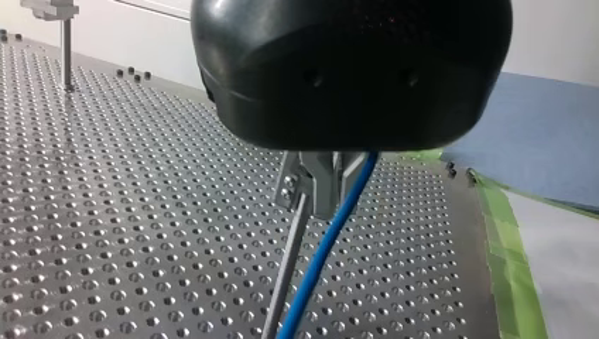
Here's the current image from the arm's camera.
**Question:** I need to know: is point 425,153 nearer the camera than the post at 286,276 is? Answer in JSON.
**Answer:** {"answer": false}

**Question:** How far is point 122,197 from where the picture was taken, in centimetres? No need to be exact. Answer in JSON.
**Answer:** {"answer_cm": 37}

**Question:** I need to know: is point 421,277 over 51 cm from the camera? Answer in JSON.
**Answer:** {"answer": false}

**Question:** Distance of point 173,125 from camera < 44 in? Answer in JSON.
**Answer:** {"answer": true}

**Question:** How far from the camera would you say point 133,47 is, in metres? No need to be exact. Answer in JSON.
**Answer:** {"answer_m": 1.14}

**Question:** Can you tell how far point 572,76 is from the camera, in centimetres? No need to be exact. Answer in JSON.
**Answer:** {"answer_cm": 103}

